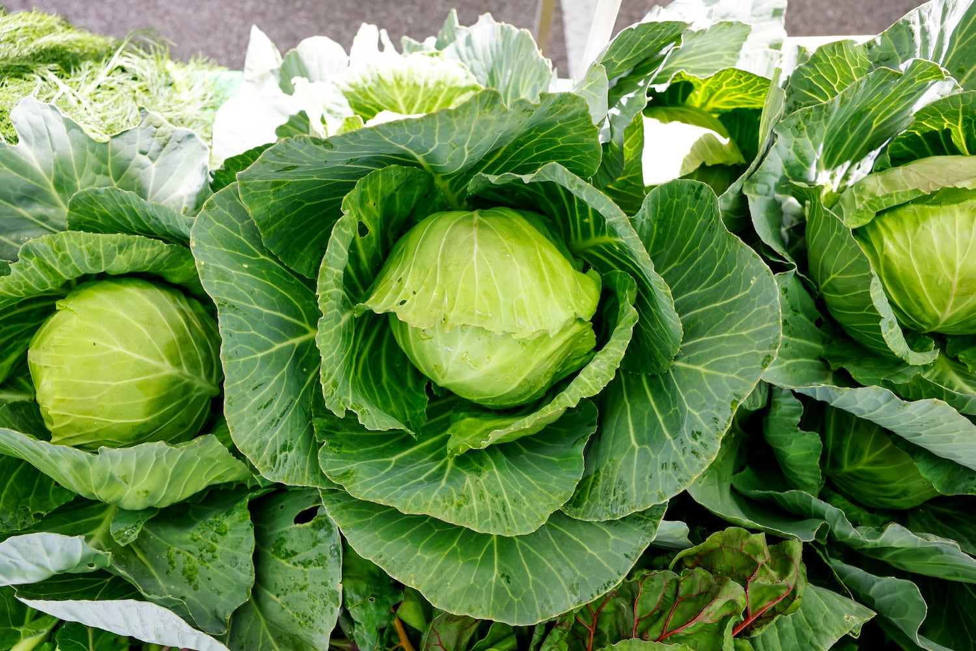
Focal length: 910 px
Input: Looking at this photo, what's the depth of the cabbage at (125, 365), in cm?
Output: 74.9
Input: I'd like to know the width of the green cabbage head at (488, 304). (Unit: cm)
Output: 17.1
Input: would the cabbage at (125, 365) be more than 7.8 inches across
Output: Nope
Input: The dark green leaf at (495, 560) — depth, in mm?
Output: 741
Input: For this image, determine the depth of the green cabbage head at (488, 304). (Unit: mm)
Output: 672
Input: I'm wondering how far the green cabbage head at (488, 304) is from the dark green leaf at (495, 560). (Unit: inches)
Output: 8.6
